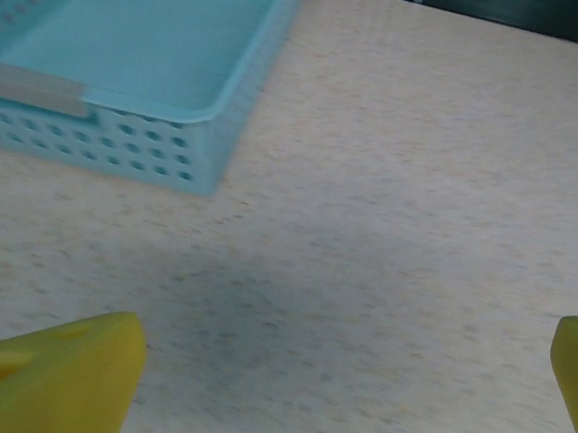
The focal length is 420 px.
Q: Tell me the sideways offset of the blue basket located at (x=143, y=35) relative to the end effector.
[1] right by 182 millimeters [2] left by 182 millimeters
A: 2
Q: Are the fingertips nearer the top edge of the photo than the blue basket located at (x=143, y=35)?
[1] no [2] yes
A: 1
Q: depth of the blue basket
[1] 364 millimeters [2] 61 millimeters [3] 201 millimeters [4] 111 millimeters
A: 1
